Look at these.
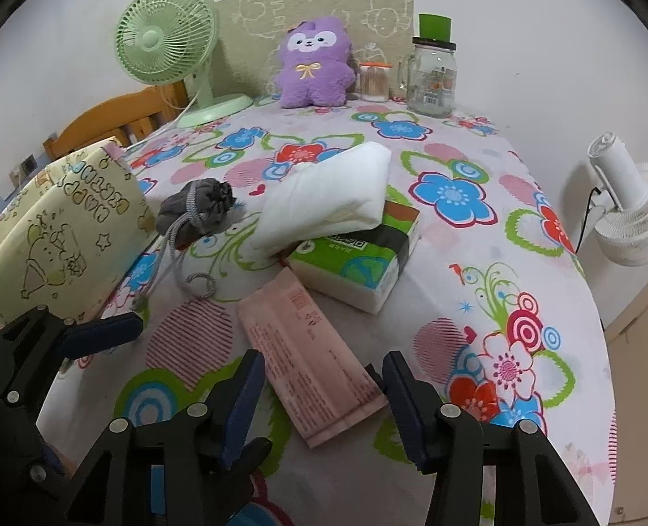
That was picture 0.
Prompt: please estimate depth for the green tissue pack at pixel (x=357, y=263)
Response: Approximately 139 mm

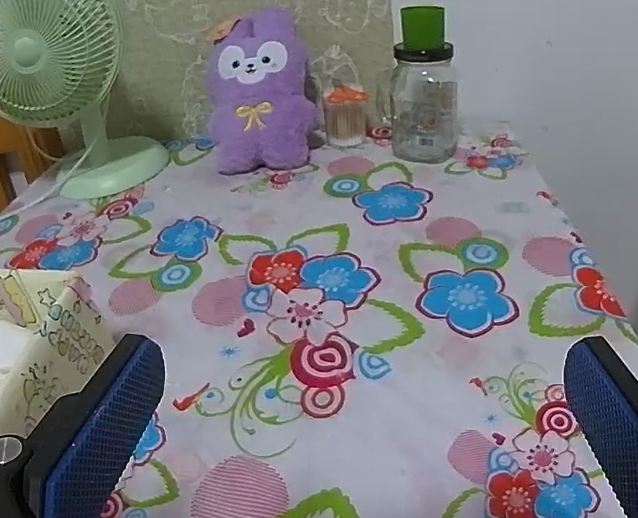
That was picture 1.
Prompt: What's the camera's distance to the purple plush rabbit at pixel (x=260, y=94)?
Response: Approximately 616 mm

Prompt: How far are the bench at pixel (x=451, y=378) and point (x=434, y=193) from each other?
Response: Approximately 267 mm

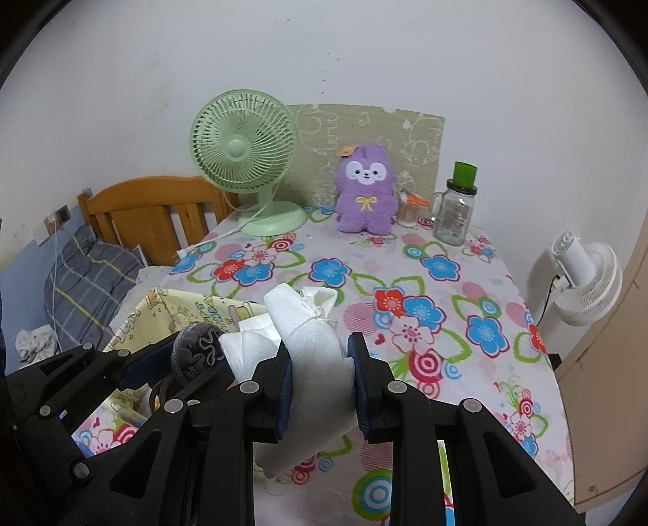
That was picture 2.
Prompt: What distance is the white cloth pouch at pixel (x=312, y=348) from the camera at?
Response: Approximately 102 mm

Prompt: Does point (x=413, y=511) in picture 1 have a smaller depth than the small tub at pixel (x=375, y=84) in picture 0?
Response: Yes

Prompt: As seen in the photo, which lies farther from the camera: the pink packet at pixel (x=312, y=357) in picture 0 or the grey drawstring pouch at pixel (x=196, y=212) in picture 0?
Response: The grey drawstring pouch

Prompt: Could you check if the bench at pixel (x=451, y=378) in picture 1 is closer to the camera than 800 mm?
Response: Yes

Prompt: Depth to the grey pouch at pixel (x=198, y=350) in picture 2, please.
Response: Approximately 129 mm

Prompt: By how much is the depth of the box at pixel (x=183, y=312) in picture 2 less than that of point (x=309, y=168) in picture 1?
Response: 374 mm

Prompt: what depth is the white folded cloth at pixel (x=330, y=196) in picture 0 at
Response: Approximately 142 mm

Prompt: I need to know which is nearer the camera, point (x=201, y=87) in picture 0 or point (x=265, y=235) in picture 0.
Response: Point (x=265, y=235) in picture 0

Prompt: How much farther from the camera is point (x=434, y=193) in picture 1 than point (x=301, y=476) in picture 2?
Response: 366 mm

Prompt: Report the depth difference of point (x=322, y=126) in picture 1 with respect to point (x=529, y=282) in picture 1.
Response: Approximately 314 mm

